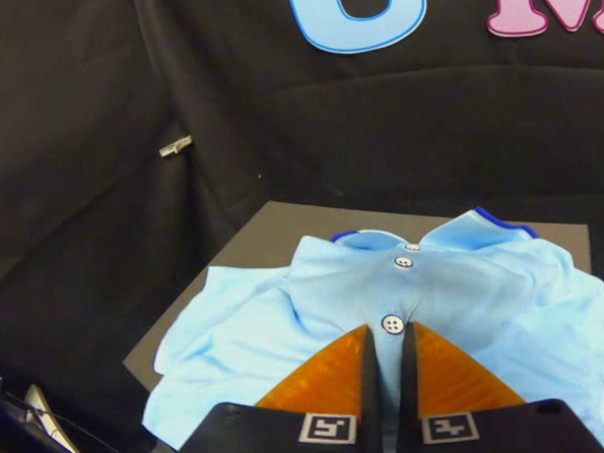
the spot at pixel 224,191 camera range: 117.4 centimeters
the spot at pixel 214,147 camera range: 103.5 centimeters
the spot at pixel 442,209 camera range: 79.9 centimeters
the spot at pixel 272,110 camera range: 81.5 centimeters
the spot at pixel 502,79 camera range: 47.4 centimeters
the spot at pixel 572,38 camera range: 33.0 centimeters
